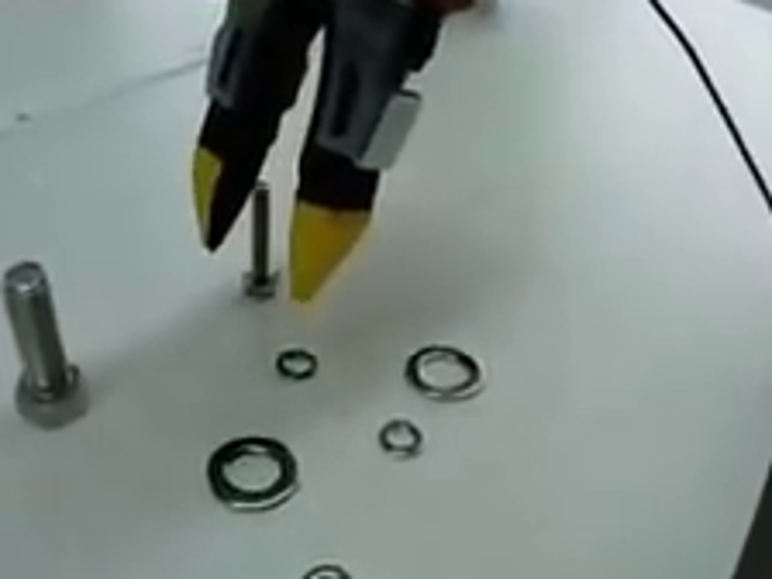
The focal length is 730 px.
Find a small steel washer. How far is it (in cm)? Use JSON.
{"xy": [242, 449], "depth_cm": 28.5}
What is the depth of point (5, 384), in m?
0.303
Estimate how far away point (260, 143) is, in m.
0.301
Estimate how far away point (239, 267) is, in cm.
38.5
